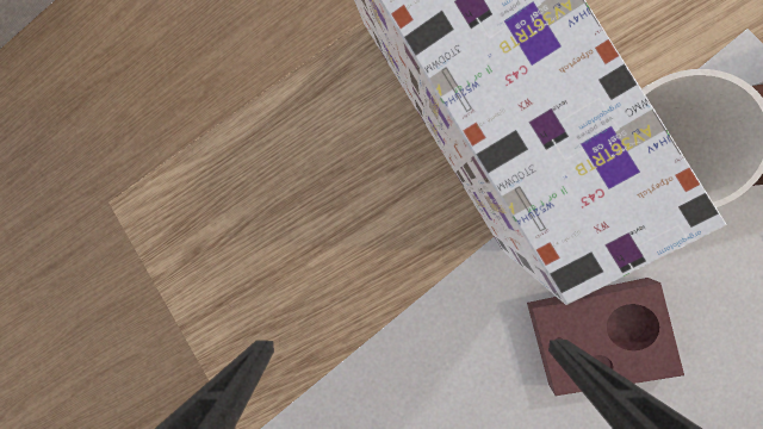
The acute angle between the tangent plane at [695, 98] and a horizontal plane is 87°.
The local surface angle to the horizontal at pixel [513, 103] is 0°.
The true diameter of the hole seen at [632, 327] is 37 millimeters.
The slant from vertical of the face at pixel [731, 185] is 2°.
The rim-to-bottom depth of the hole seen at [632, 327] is 15 millimeters.
